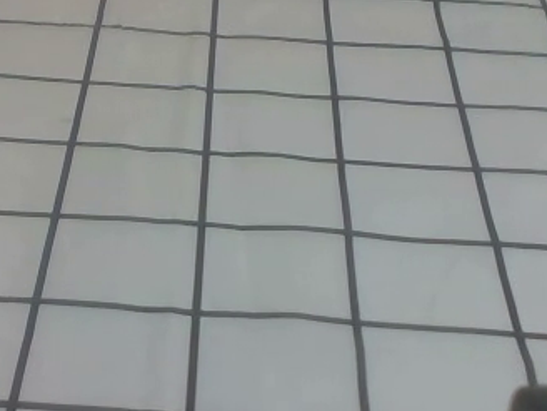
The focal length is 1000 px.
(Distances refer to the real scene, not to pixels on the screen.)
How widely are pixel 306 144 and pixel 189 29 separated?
0.09 meters

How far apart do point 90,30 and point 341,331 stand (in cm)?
18.7

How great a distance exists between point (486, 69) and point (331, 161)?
0.305 feet

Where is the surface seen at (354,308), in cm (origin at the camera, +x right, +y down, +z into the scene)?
(2.4, 3.1, 30.5)

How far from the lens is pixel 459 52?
42.4 cm

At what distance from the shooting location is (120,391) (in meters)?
0.27

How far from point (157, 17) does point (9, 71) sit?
0.07m

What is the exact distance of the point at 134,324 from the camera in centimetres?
29.1

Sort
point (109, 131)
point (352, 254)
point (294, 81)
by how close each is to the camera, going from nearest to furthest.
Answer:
point (352, 254)
point (109, 131)
point (294, 81)

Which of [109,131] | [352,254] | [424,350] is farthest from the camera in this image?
[109,131]

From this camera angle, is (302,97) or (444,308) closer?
(444,308)

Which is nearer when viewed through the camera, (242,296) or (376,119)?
(242,296)

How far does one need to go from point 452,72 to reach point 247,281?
15.0 centimetres

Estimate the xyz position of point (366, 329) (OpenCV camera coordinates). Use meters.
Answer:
(0.027, 0.037, 0.298)

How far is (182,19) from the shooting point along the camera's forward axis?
428 mm

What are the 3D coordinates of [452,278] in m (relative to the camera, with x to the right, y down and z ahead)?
(0.056, 0.023, 0.319)

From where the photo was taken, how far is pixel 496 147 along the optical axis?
375 millimetres

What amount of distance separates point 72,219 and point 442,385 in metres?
0.13

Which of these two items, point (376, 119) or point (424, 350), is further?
point (376, 119)

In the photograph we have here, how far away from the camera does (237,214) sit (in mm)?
334

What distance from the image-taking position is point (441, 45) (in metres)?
0.43

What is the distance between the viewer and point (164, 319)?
29.4cm

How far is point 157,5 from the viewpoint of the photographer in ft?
1.43
